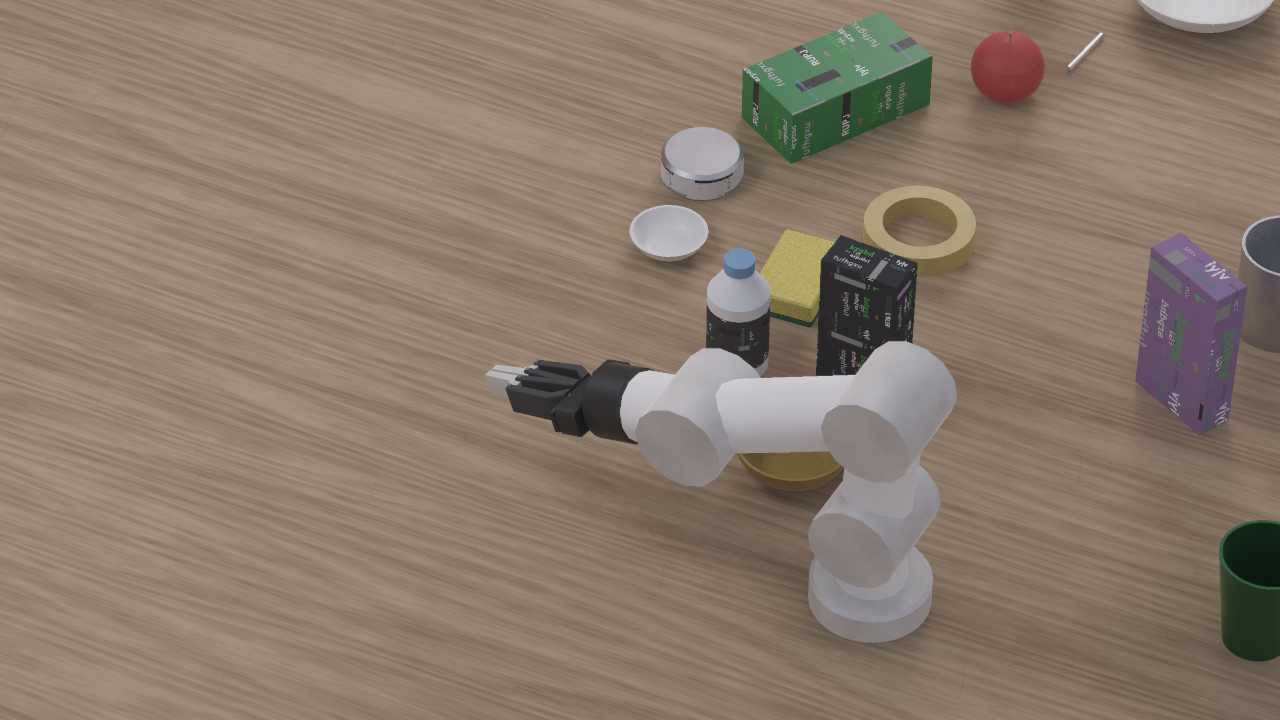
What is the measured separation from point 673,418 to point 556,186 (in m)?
0.62

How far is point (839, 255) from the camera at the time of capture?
12.183 ft

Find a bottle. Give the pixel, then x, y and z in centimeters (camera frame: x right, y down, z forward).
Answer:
(739,310), at (9.6, -4.8, 377.8)

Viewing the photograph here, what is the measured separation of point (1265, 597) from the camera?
3499mm

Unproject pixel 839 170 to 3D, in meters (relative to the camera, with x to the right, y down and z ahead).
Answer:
(0.207, -0.196, 4.078)

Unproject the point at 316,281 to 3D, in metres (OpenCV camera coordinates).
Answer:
(-0.325, -0.079, 3.951)

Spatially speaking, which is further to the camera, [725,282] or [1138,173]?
[1138,173]

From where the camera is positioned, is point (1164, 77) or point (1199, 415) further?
point (1164, 77)

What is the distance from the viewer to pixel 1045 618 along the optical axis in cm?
361.2

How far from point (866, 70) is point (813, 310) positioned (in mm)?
331

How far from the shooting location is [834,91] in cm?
406.8

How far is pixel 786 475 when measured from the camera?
3.74 meters

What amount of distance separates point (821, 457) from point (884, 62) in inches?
21.08

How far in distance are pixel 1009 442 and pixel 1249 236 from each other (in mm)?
326

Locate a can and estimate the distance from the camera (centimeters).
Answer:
(702, 164), 403.1 centimeters

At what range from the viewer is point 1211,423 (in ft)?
12.43

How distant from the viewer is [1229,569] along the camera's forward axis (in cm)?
350.8

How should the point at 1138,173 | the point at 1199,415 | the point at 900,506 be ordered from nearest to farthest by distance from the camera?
the point at 900,506, the point at 1199,415, the point at 1138,173

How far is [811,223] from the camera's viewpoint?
4.02 metres
